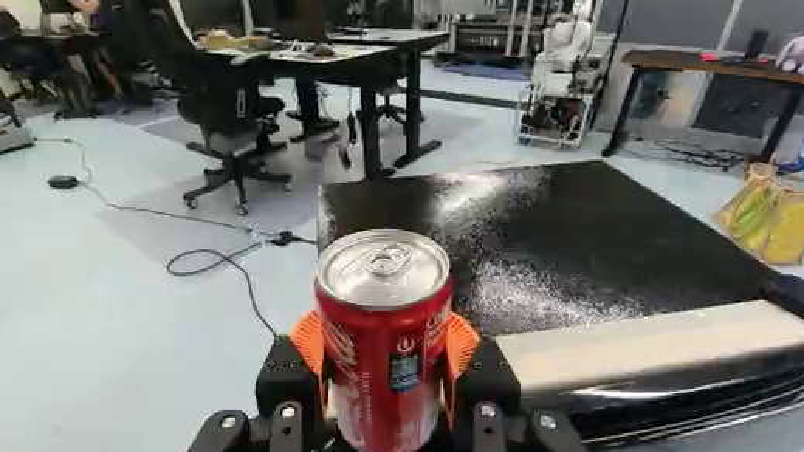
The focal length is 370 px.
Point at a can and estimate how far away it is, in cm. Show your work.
Location: (383, 279)
Edge pixels: (324, 343), (443, 343)
Size in pixels = 443 - 324 = 119 px
Actual size ≈ 4.9 cm
Distance from the camera = focal length * actual size / size in pixels = 370 * 4.9 / 119 = 15.2 cm
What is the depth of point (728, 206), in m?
1.939
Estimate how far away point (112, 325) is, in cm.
143.0
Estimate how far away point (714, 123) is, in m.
2.685
